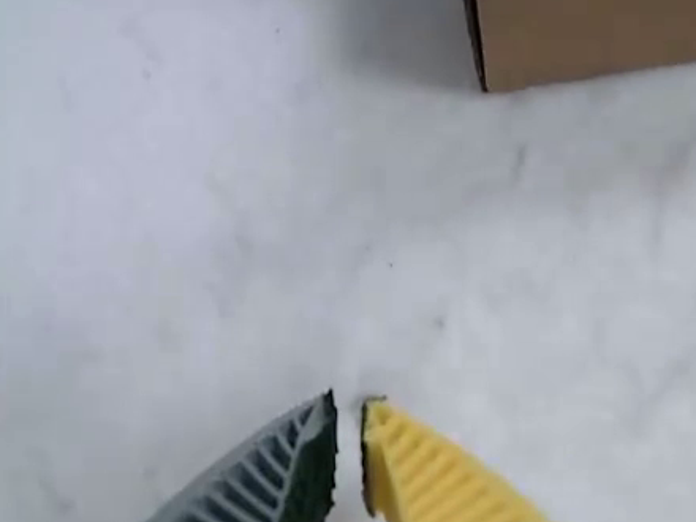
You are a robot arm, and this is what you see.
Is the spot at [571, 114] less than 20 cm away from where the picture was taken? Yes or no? yes
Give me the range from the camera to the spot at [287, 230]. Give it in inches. About 7.1 in from the camera.
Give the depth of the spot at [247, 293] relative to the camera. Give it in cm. Roughly 17.5 cm.
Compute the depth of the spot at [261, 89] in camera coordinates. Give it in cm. 20.0 cm.
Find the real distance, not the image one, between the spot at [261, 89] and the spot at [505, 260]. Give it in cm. Just about 8.5 cm.
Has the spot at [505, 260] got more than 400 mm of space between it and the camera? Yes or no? no
